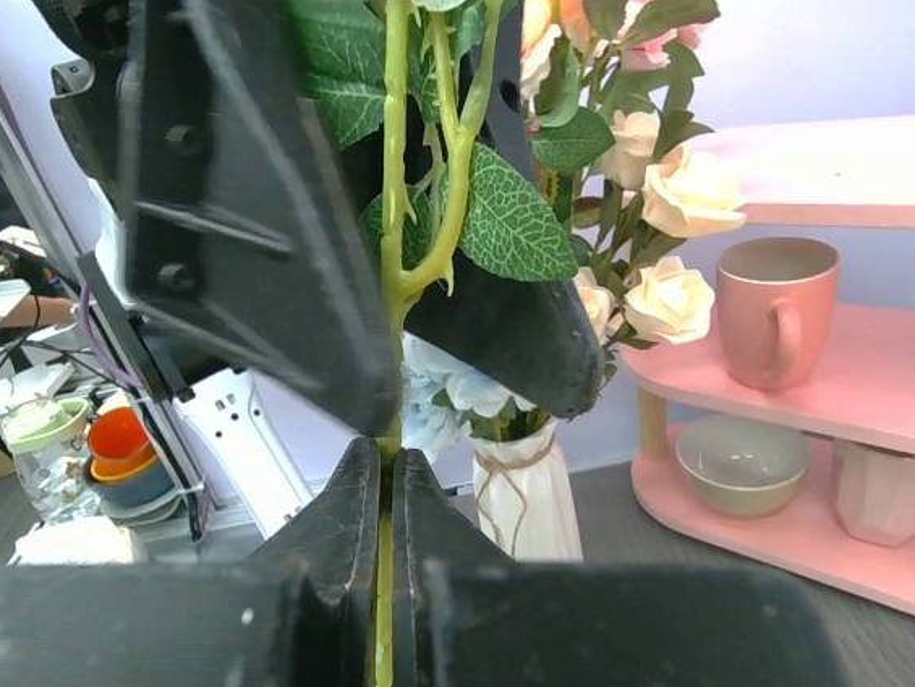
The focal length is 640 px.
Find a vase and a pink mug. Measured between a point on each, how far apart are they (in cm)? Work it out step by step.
Vase: at (520, 477), depth ≈ 47.4 cm
Pink mug: at (776, 282), depth ≈ 44.3 cm
Offset across the image ≈ 22.5 cm
Depth offset = 47.4 − 44.3 = 3.1 cm
Straight-line distance = √(offset across the image² + depth offset²) = √(22.5² + 3.1²) = 22.7 cm
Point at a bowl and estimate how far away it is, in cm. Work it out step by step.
Pixel: (135, 491)
Edges: (86, 482), (172, 484)
Span in pixels = √((172 − 86)² + (484 − 482)²) = 86 px
Actual span ≈ 12.1 cm
Distance from the camera = focal length × actual span / span in pixels = 640 × 12.1 / 86 = 90.0 cm
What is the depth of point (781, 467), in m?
0.597
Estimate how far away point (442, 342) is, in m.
0.156
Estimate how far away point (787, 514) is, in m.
0.597
